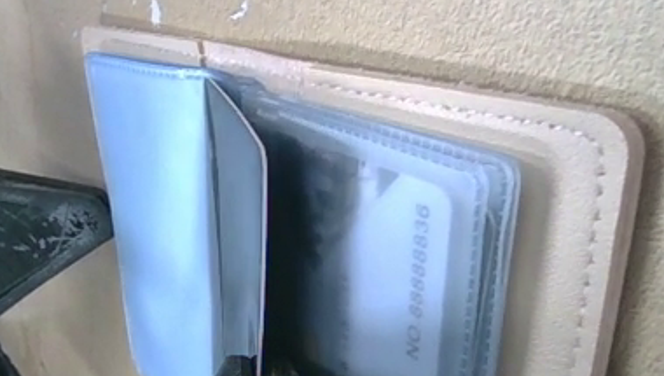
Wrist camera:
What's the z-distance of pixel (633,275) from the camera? around 3.9 in
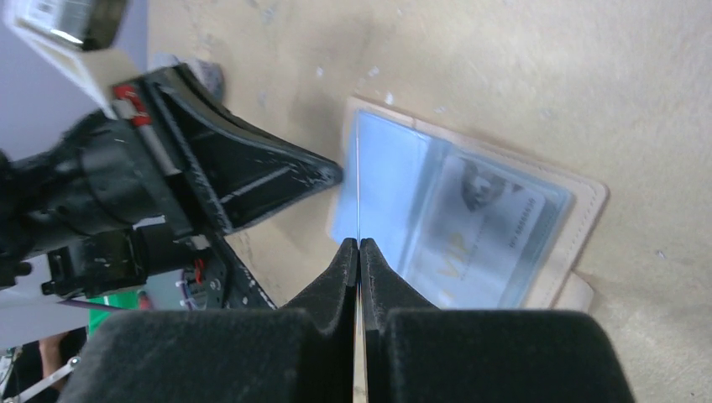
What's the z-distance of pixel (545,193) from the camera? around 6.3 in
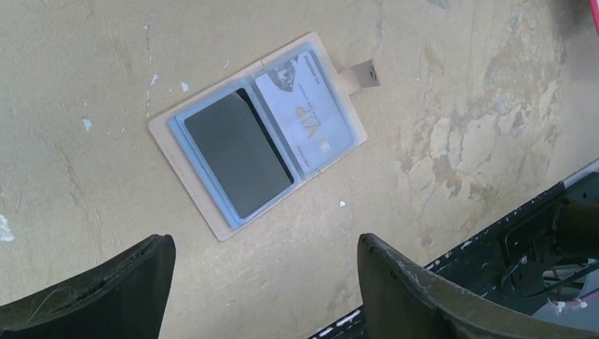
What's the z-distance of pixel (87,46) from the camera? around 10.2 in
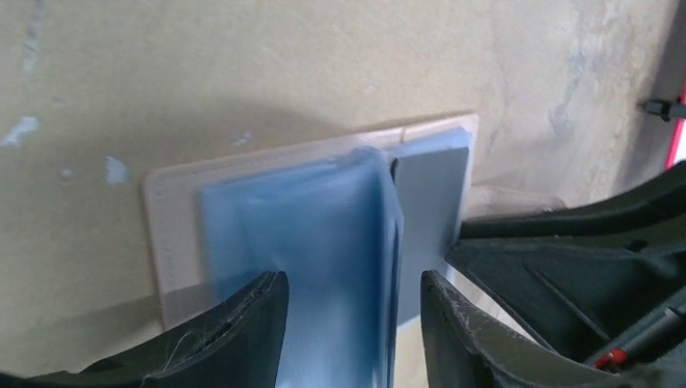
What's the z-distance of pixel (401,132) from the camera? around 7.1 in
